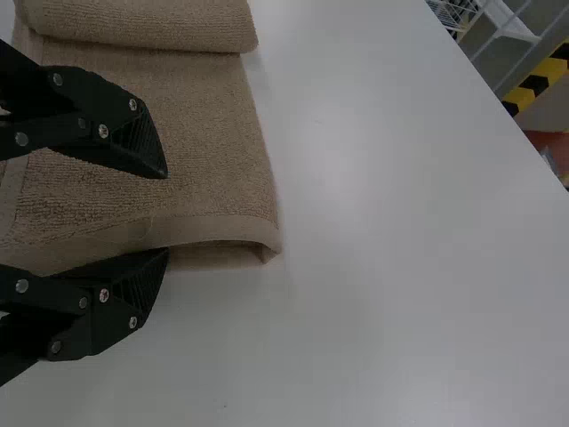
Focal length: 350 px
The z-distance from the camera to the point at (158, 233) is 7.6 inches.
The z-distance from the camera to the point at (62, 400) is 6.2 inches.
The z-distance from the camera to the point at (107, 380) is 6.5 inches.
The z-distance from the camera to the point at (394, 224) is 11.1 inches.
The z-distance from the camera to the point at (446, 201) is 12.4 inches.
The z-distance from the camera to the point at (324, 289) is 9.0 inches.
